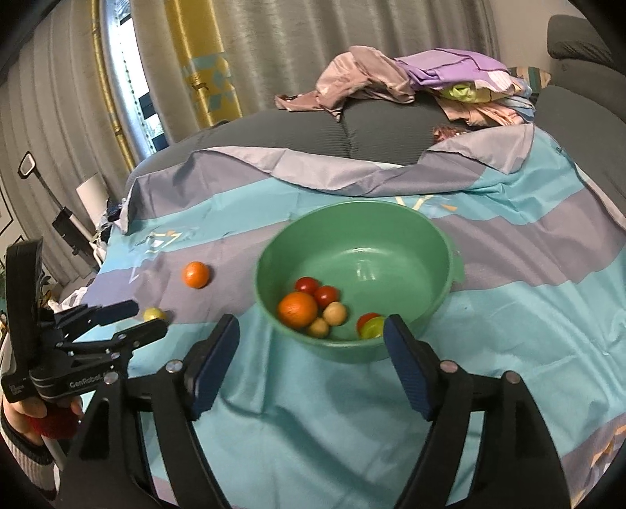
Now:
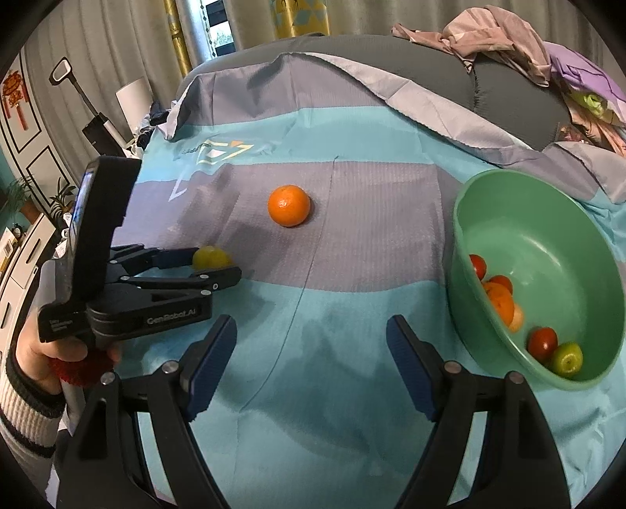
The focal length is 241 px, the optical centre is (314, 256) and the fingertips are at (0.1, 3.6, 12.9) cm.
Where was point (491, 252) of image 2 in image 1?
[331, 270]
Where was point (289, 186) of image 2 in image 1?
[192, 262]
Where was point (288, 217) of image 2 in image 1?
[195, 282]
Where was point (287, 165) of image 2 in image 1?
[196, 247]
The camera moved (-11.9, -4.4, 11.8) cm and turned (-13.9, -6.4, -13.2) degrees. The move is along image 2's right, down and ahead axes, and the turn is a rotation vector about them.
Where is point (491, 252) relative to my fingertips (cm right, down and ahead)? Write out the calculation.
In image 1: (331, 270)
Lens distortion: too large to triangulate
Depth by eye ≈ 19.4 cm
Right of the camera ≈ 17.9 cm
Down from the camera ≈ -0.4 cm
From the fingertips = (right, down, depth) − fingertips = (17.9, -0.4, 19.4) − (0.1, 3.6, 12.9) = (17.8, -4.0, 6.5) cm
Between the fingers? no
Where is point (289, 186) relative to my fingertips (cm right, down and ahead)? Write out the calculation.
In image 1: (192, 262)
Lens distortion: too large to triangulate
Depth by eye ≈ 24.6 cm
Right of the camera ≈ -2.7 cm
Down from the camera ≈ -7.4 cm
From the fingertips = (right, down, depth) − fingertips = (-2.7, -7.4, 24.6) − (0.1, 3.6, 12.9) = (-2.8, -11.0, 11.7) cm
Between the fingers? no
